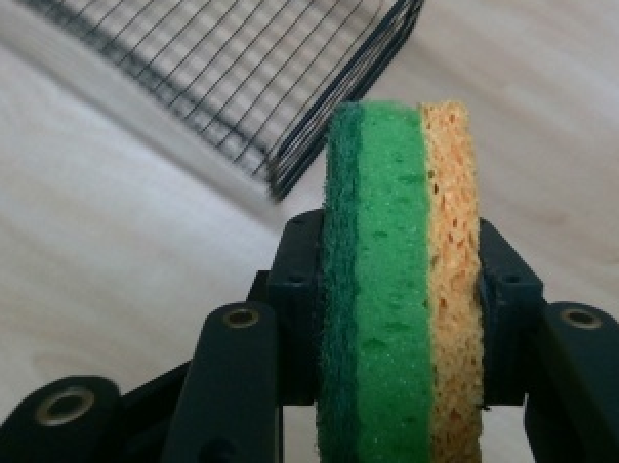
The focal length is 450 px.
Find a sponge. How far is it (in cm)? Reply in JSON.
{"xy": [400, 339], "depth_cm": 7.3}
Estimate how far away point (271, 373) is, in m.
0.061
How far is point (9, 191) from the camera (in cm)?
23.6
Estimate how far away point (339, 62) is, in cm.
27.7
